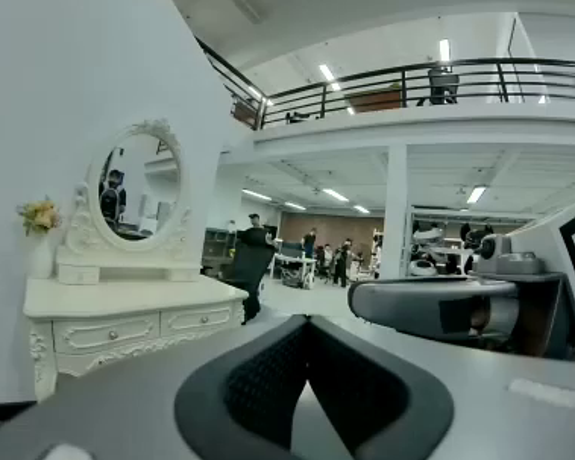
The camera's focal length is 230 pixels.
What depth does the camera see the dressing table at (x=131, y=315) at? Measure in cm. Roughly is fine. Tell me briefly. The camera sees the dressing table at (x=131, y=315) at a depth of 74 cm.
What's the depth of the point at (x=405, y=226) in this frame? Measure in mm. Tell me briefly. The estimated depth of the point at (x=405, y=226) from the camera is 2491 mm.
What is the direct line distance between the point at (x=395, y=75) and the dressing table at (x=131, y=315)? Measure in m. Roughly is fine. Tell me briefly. The point at (x=395, y=75) and the dressing table at (x=131, y=315) sit about 3.99 m from each other.
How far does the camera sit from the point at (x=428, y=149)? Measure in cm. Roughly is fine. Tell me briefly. The camera sees the point at (x=428, y=149) at a depth of 247 cm.
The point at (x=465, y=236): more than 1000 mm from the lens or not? yes
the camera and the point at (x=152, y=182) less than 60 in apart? yes
